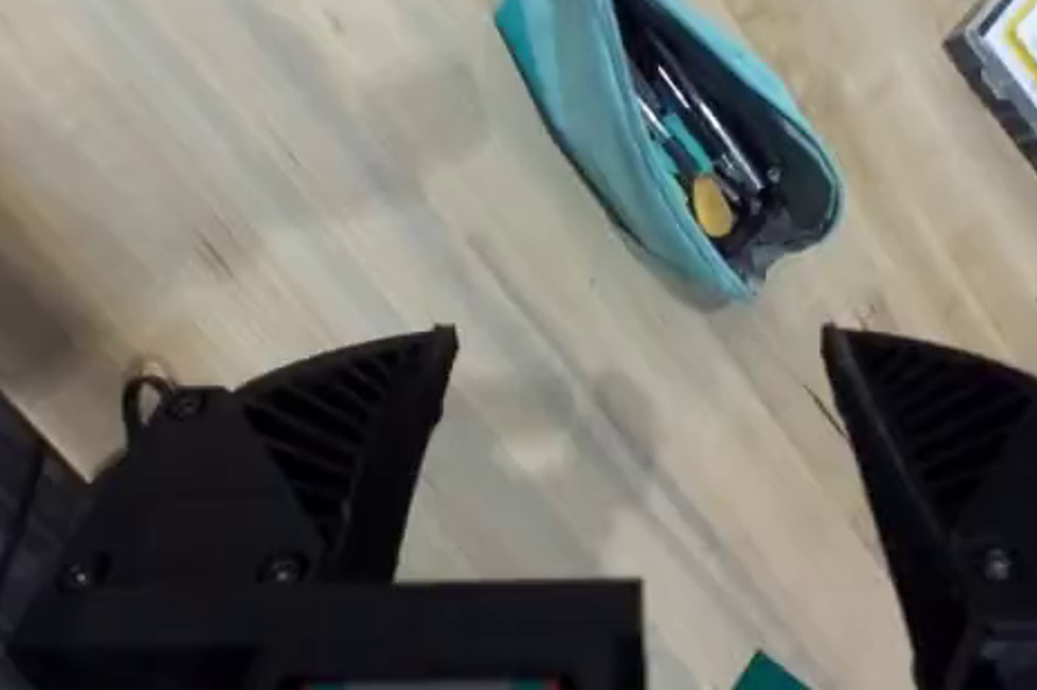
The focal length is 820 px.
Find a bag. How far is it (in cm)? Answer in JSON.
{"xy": [581, 3], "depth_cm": 42.3}
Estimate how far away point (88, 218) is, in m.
0.410
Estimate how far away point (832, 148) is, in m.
0.562
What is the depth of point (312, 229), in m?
0.446
